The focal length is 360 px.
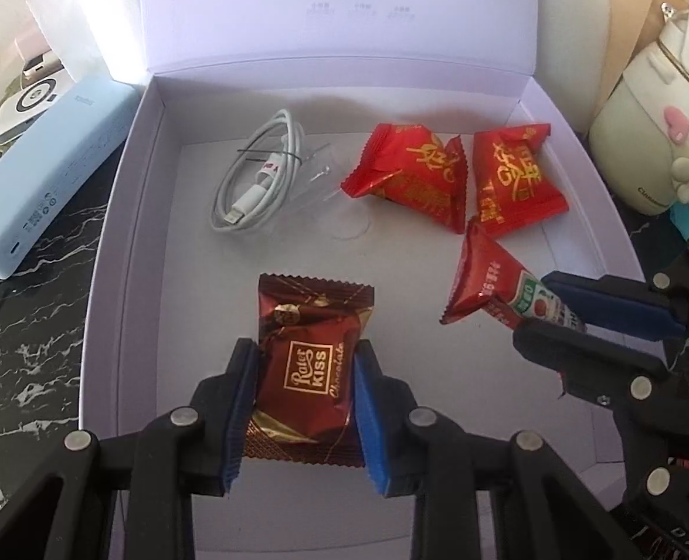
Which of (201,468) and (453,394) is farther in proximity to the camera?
(453,394)

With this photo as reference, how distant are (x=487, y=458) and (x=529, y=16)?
0.22 metres

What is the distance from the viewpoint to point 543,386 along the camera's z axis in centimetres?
15.9

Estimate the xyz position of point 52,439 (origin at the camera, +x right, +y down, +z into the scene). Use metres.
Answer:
(-0.140, 0.084, 0.121)

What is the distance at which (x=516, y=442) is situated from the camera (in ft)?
0.24

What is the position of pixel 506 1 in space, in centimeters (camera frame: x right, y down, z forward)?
(9.9, -15.3, 14.3)

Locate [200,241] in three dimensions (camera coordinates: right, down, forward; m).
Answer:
(-0.072, -0.019, 0.169)

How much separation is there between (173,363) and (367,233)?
113 millimetres

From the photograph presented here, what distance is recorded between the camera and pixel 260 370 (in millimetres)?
114

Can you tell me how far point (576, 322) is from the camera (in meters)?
0.11

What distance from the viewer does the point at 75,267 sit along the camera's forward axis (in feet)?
0.52

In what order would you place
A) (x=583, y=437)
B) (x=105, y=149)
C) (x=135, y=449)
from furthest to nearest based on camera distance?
(x=105, y=149) → (x=583, y=437) → (x=135, y=449)

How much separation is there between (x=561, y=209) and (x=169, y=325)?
208mm

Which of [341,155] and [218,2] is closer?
[218,2]

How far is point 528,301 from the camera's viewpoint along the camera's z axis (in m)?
0.11

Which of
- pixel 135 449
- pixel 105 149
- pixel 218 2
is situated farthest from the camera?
pixel 105 149

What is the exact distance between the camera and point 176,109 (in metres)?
0.17

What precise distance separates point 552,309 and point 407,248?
0.09 metres

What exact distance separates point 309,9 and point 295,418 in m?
0.18

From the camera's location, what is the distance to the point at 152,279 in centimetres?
14.7

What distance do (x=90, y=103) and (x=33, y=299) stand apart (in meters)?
0.13

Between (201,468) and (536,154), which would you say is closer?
(201,468)

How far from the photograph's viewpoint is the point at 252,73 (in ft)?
0.52
